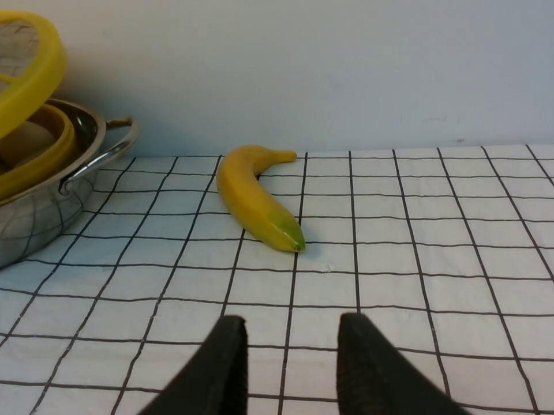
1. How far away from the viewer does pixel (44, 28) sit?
Roughly 17.4 inches.
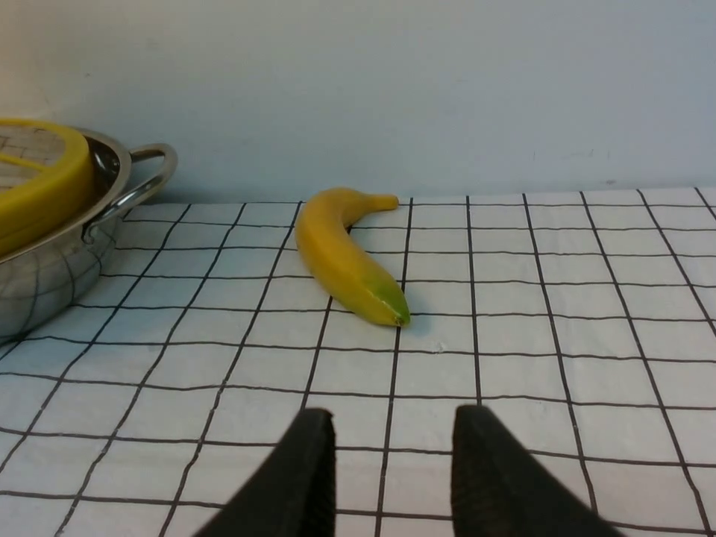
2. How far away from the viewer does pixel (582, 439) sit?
Roughly 13.4 inches.
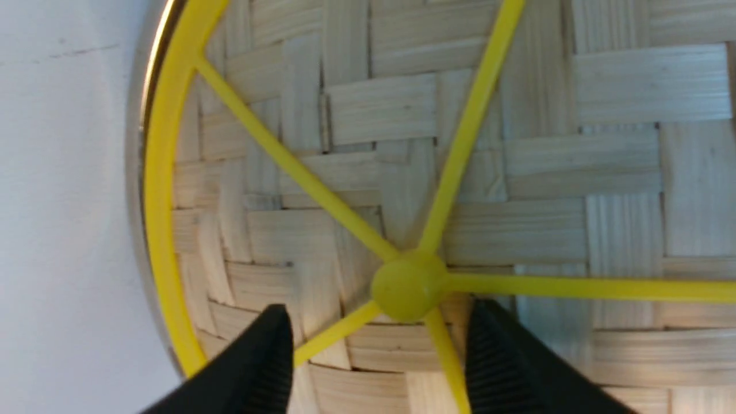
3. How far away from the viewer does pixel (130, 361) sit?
Roughly 9.3 inches.
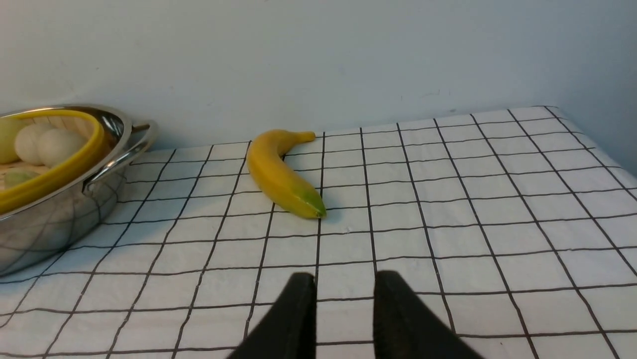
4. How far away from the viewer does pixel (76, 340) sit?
Roughly 13.4 inches.
